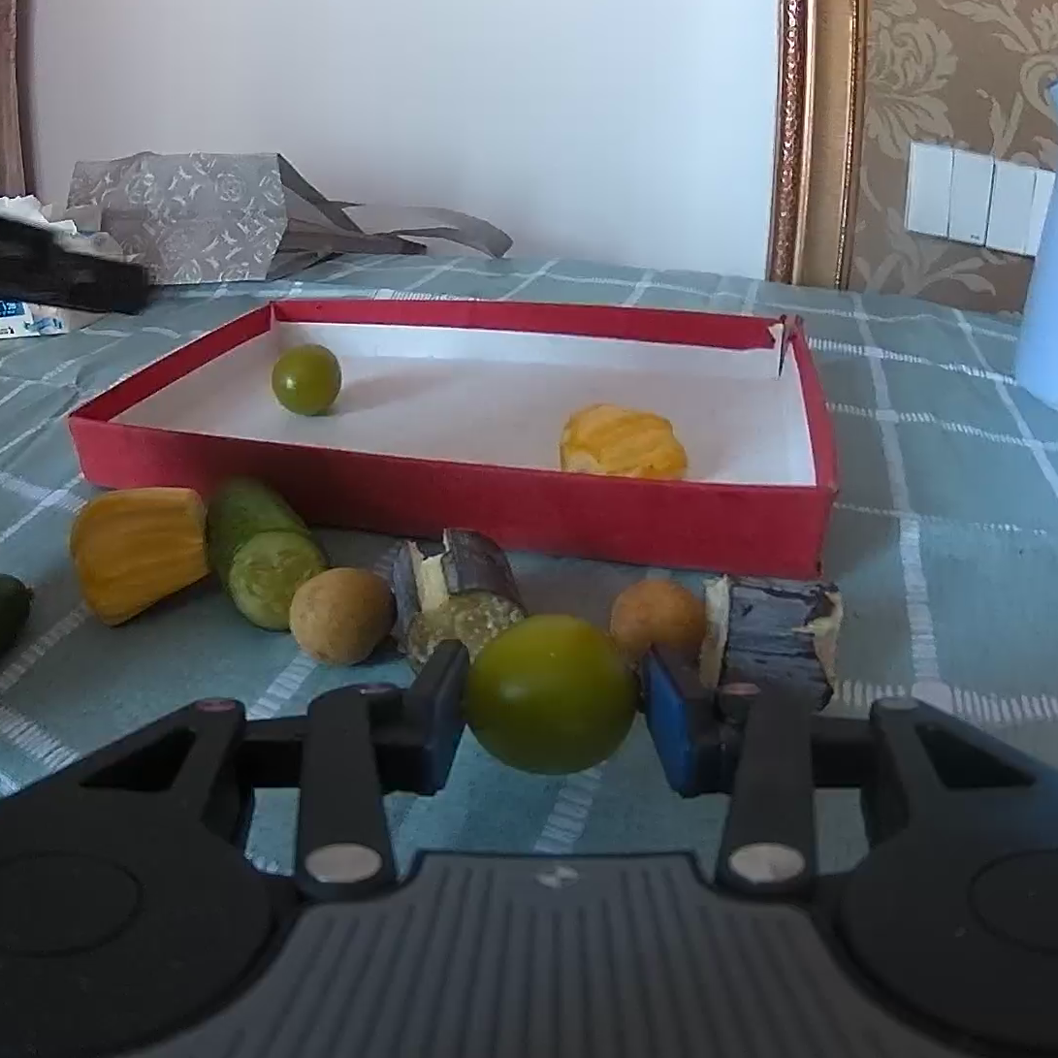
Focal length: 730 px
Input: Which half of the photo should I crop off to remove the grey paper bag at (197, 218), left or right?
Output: Left
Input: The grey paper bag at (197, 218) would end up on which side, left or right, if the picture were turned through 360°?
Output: Left
